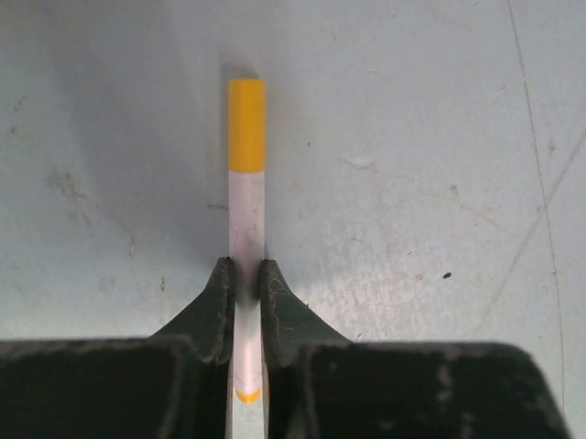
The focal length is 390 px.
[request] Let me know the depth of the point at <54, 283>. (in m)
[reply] I'd say 0.143 meters.
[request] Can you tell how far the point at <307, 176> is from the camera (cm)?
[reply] It's about 14.6 centimeters away.
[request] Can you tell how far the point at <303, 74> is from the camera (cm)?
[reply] Around 13.7 centimeters.
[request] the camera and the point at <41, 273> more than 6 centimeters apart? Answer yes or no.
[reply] yes
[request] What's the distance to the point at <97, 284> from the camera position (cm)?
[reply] Depth: 14.6 centimeters.
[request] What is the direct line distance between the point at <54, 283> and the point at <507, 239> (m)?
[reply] It comes to 0.178 meters.
